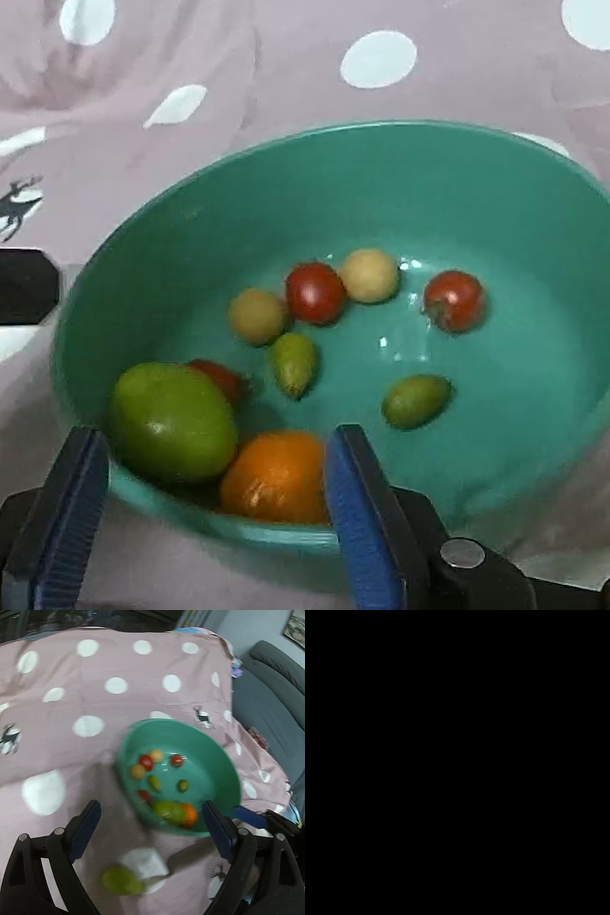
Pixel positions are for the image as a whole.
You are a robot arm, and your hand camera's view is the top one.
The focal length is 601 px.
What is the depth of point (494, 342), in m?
0.239
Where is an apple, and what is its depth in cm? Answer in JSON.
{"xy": [175, 424], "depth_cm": 18.2}
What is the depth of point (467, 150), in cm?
24.2
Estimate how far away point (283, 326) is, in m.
0.277
